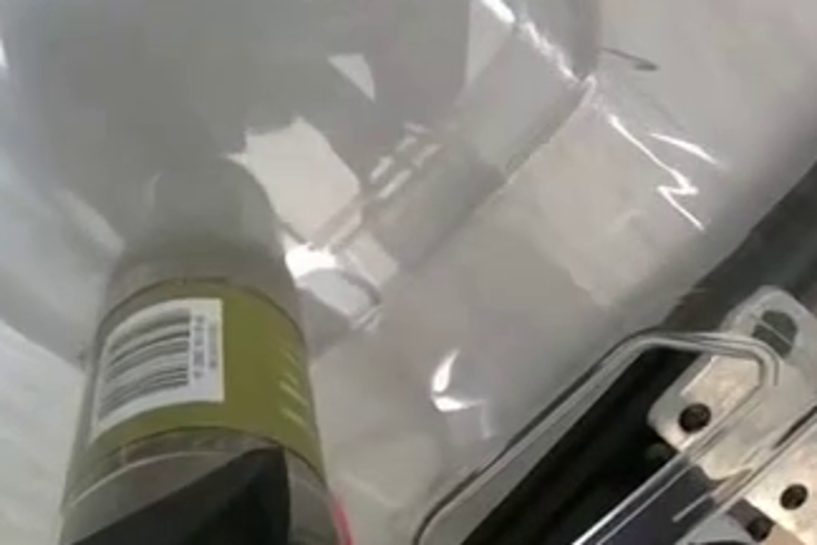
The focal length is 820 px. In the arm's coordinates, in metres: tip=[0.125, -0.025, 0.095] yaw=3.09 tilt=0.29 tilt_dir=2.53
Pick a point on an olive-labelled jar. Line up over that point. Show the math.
Olive-labelled jar: at (187, 397)
Going straight down, the gripper lands at: (439, 216)
Gap right in the image ≈ -0.054 m
Gap up in the image ≈ -0.003 m
Image right, in the arm's axes = (cos(yaw), sin(yaw)) = (cos(3.09), sin(3.09)) = (-0.999, 0.052)
Image up, in the arm's axes = (-sin(yaw), cos(yaw)) = (-0.052, -0.999)
Move = gap right × image right + gap up × image up = -0.054 × (-0.999, 0.052) + (-0.003) × (-0.052, -0.999) = (0.054, 0.000) m
Target = tip + move = (0.125, -0.025) + (0.054, 0.000) = (0.179, -0.025) m
Length of the move = √(0.054² + 0.000²) = 0.054 m
Lined up already (within 0.02 m)? 0.054 ≥ 0.02, so no
